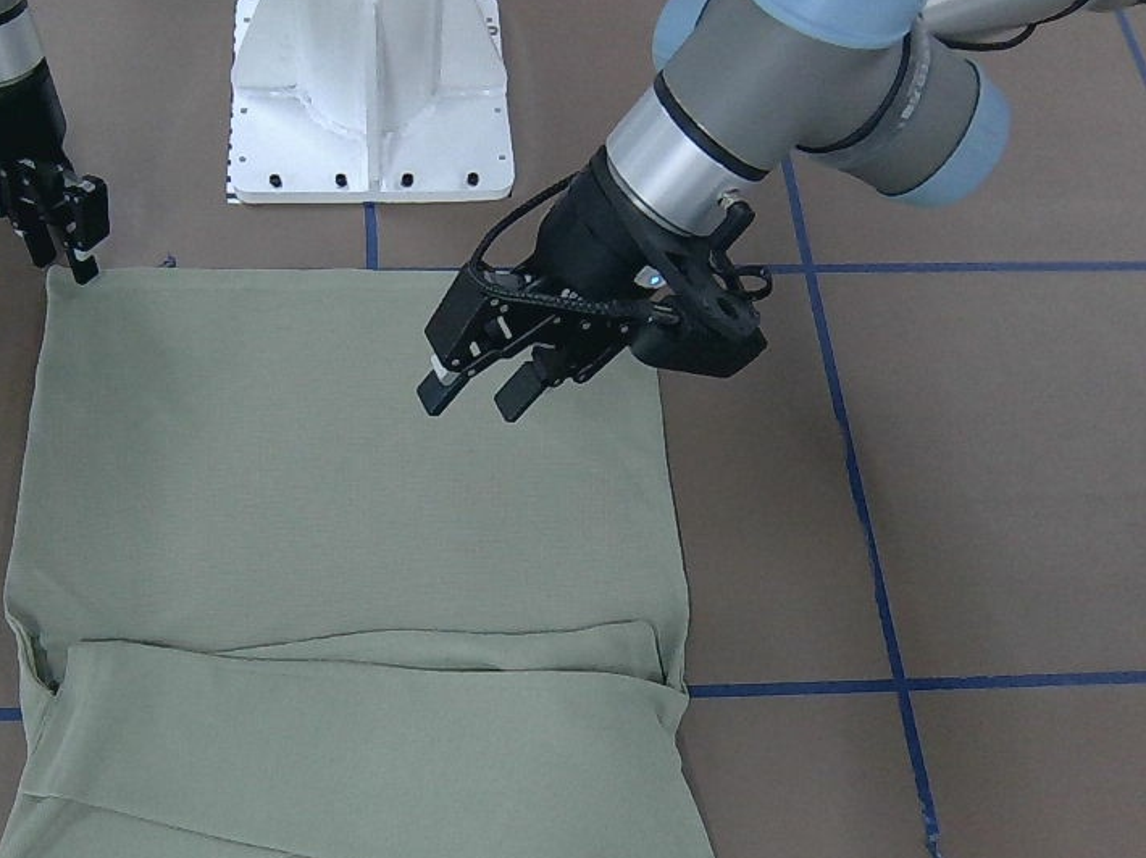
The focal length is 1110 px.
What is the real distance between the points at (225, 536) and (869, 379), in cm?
56.8
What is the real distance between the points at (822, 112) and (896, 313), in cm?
52.6
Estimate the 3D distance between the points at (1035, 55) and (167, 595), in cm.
102.6
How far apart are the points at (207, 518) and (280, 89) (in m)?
0.448
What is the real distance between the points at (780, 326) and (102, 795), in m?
0.690
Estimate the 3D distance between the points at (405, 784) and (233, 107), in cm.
67.4
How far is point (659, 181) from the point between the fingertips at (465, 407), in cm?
19.9
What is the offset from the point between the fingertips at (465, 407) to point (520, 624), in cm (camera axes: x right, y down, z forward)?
4.4, 14.7, 15.0
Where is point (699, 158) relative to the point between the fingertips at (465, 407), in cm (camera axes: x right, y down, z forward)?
11.3, -10.0, -16.1
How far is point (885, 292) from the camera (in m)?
1.013
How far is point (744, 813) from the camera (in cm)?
81.1
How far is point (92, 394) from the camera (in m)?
0.925
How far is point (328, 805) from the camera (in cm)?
79.0
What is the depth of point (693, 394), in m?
0.963
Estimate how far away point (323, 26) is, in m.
0.953
